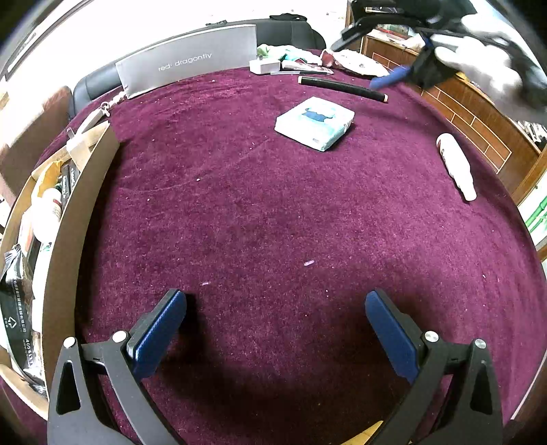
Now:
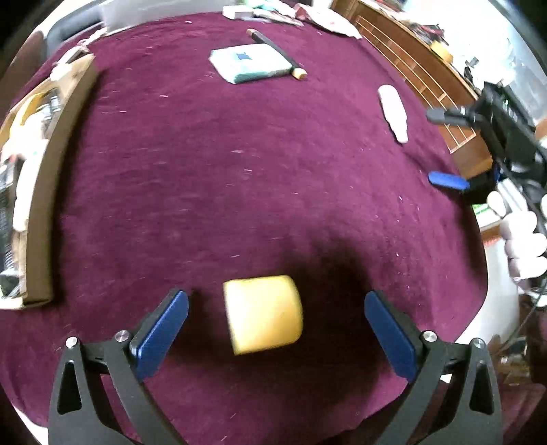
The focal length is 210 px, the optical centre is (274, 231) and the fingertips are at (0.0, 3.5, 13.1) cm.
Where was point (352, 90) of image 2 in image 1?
[409, 143]
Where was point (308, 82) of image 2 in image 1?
[363, 138]
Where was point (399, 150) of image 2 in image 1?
[469, 209]
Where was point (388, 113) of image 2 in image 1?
[451, 168]
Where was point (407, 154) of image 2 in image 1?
[477, 214]
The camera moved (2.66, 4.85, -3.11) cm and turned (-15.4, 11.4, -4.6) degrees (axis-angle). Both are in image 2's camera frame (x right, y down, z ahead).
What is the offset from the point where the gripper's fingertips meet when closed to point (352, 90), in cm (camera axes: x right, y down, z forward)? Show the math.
Match in image 1: (409, 143)
Lens distortion: too large to triangulate
Depth by eye ≈ 22.3 cm
Right of the camera ≈ 10.5 cm
Down from the camera ≈ -19.0 cm
From the fingertips = (right, down, depth) − fingertips = (10.5, -19.0, 22.3) − (0.0, 3.5, 13.1) = (10.5, -22.5, 9.2) cm
Between the fingers? no
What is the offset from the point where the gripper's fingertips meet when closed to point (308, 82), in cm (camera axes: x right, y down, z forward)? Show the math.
Match in image 1: (363, 138)
Lens distortion: too large to triangulate
Depth by eye ≈ 20.6 cm
Right of the camera ≈ 4.2 cm
Down from the camera ≈ -18.0 cm
From the fingertips = (right, down, depth) − fingertips = (4.2, -18.0, 20.6) − (0.0, 3.5, 13.1) = (4.2, -21.5, 7.5) cm
Between the fingers? no
